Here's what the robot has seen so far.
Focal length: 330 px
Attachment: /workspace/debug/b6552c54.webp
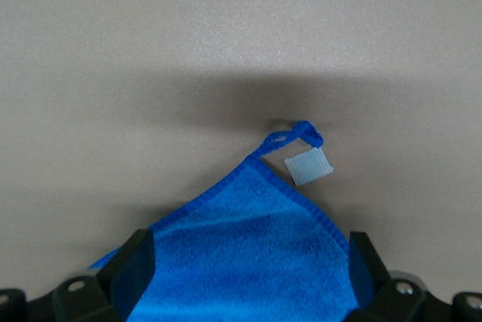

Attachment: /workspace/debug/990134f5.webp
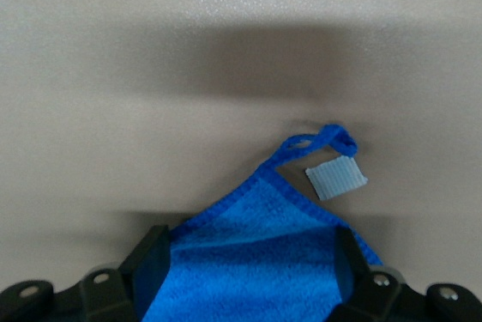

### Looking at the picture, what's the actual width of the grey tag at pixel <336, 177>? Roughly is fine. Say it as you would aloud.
twenty-two millimetres

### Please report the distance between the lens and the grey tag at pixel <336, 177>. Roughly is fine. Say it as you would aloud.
one hundred forty-eight millimetres

